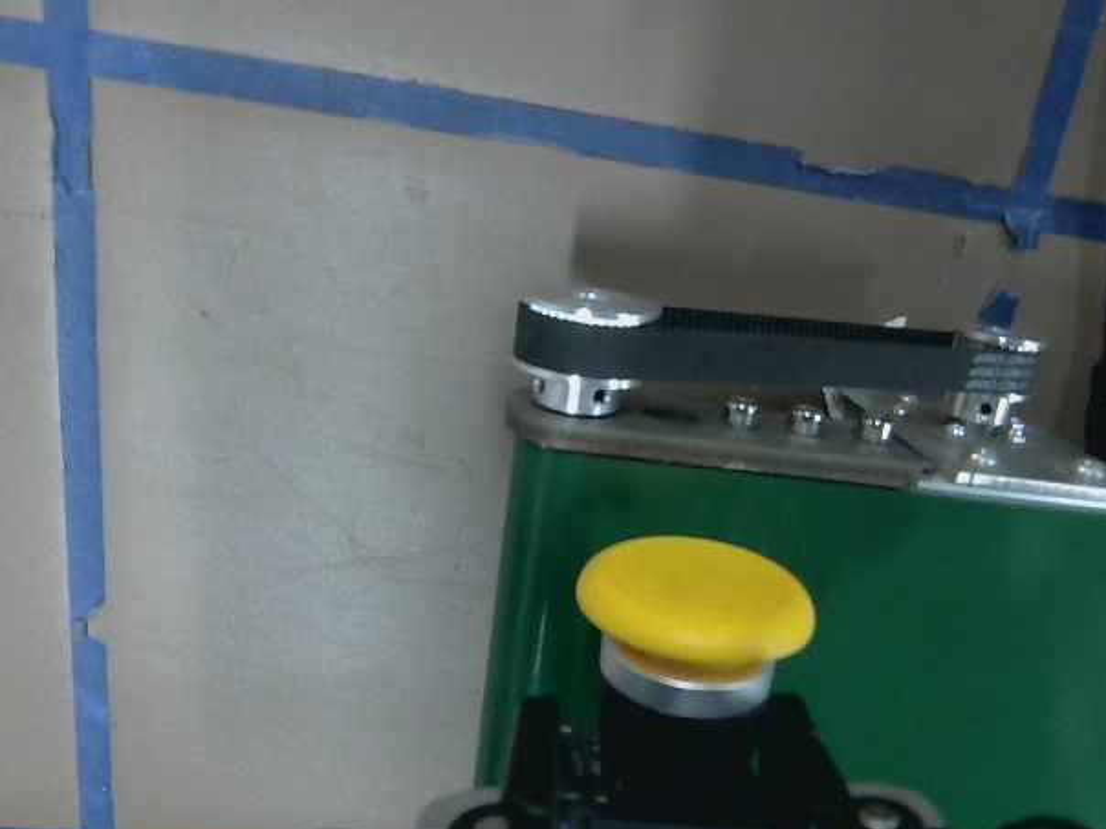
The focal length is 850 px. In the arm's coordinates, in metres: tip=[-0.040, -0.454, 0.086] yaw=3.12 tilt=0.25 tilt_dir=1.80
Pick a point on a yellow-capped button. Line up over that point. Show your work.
Yellow-capped button: pixel (702, 608)
Going straight down, the gripper lands at: (611, 526)
Offset right in the image ≈ 0.006 m
Offset up in the image ≈ 0.036 m, ignoring height (the point only appears below the landing spot because of the viewpoint)
Image right, in the arm's axes = (cos(yaw), sin(yaw)) = (cos(3.12), sin(3.12)) = (-1.000, 0.022)
Image up, in the arm's axes = (-sin(yaw), cos(yaw)) = (-0.022, -1.000)
Move = offset right * image right + offset up * image up = 0.006 * (-1.000, 0.022) + 0.036 * (-0.022, -1.000) = (-0.007, -0.036) m
Goal = tip + move = (-0.040, -0.454) + (-0.007, -0.036) = (-0.047, -0.490) m
Length of the move = sqrt((-0.007)^2 + (-0.036)^2) = 0.037 m
Lined up already (within 0.02 m)? 0.037 >= 0.02, so no
